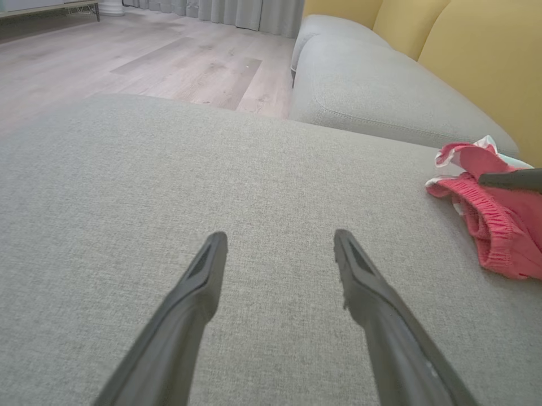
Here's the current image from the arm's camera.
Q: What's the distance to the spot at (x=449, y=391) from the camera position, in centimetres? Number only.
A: 5.0
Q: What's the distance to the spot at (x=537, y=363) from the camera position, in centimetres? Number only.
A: 17.2
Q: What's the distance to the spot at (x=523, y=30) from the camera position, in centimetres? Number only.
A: 78.3
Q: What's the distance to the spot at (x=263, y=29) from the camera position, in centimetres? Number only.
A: 342.6
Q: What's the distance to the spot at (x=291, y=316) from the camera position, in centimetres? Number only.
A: 17.8
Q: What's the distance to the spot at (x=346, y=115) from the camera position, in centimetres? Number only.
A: 63.1
